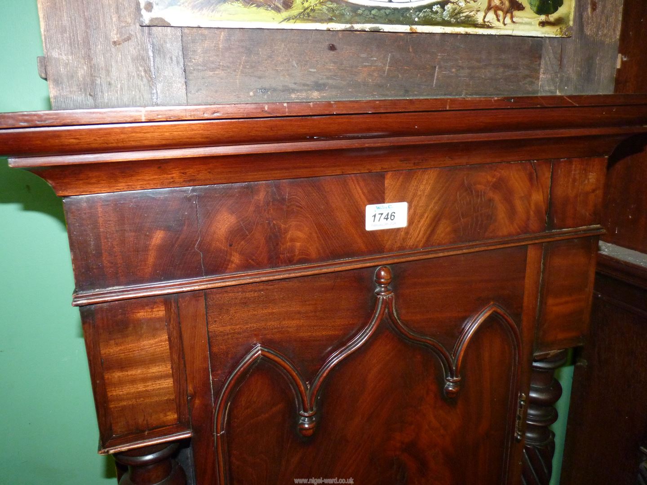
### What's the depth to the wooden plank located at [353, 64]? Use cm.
56.0 centimetres

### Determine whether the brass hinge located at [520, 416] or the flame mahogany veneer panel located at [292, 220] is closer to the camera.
the flame mahogany veneer panel

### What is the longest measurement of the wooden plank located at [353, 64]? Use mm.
294 millimetres

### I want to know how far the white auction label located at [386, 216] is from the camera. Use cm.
57.8 centimetres

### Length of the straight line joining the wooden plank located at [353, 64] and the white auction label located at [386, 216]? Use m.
0.131 metres

